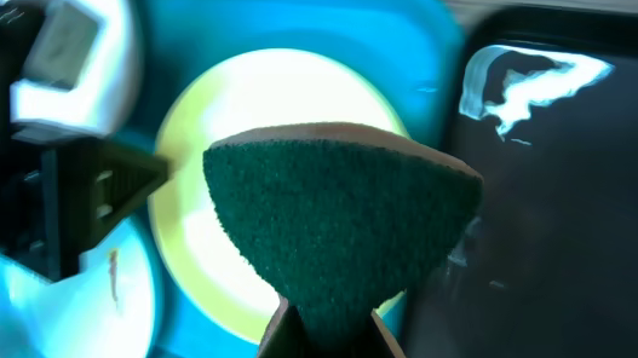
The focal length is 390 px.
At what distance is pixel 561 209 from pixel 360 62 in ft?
0.454

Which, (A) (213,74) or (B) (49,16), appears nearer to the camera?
(B) (49,16)

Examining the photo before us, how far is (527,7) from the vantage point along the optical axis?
0.665 ft

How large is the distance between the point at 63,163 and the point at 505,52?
220 millimetres

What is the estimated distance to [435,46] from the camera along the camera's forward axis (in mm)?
216

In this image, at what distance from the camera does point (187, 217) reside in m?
0.284

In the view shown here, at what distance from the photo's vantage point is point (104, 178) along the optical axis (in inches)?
8.63

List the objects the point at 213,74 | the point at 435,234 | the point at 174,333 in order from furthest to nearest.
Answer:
the point at 174,333 > the point at 213,74 > the point at 435,234

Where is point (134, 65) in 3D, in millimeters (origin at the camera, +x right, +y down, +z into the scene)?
(-133, -82, 283)

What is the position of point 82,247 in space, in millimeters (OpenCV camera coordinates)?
(-110, 32, 185)

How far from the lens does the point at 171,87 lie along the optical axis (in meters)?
0.287

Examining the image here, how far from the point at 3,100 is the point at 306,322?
182 mm

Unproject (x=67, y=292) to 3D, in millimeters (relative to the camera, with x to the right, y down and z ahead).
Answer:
(-213, 96, 335)

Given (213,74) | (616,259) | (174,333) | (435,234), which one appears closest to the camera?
(435,234)

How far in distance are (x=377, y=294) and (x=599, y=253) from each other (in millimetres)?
187

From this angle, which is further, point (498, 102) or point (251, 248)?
point (498, 102)

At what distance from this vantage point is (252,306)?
27.0 cm

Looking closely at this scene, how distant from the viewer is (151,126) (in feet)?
0.973

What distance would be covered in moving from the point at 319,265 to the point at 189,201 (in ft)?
0.760

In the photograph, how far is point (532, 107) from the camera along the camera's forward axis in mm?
205

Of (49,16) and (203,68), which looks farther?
(203,68)

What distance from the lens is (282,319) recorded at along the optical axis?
0.258ft

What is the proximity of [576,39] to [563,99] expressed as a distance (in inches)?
1.20
